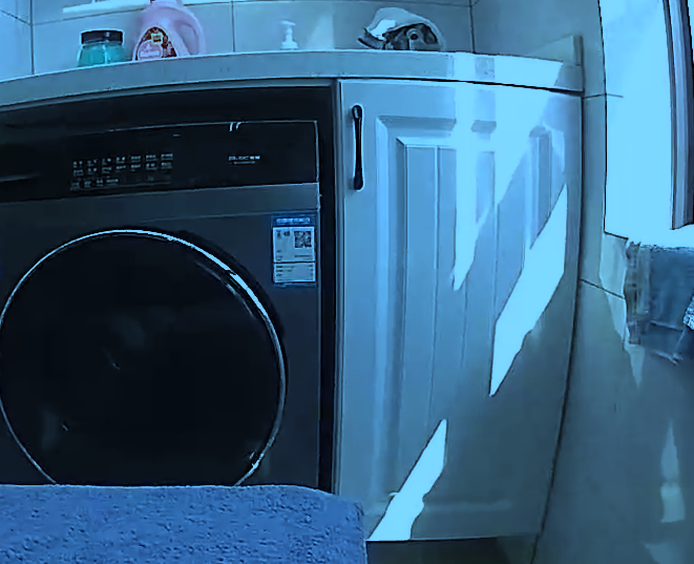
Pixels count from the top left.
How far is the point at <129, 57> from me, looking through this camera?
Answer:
~57.0 in
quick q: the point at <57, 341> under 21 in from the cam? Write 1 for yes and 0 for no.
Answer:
0
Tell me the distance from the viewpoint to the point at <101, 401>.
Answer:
~37.9 in
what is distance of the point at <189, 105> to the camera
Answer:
~37.8 in
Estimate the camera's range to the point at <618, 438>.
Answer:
~34.9 in
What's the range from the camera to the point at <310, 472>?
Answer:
~40.9 in
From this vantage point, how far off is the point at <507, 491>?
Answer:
~43.8 in
